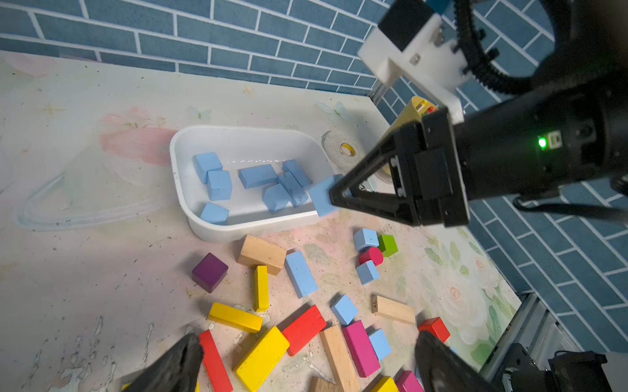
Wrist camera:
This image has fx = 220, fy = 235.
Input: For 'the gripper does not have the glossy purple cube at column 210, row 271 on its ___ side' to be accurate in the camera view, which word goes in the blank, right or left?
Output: right
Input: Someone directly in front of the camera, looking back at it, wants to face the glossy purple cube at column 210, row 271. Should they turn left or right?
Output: right
